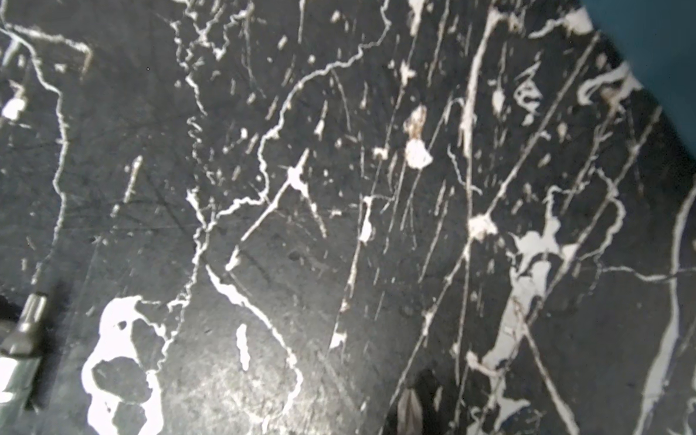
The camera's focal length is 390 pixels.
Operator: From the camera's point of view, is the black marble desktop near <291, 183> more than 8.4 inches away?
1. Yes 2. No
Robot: 2
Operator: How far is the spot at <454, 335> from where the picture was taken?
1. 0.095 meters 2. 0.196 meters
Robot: 1
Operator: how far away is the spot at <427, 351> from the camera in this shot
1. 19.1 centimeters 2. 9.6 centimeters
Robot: 2
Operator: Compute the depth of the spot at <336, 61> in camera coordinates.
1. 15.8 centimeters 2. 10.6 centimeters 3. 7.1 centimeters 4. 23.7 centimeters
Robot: 2
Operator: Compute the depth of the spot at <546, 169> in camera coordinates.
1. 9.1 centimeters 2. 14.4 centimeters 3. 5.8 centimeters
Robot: 1
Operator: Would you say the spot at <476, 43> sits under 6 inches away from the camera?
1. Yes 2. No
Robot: 1
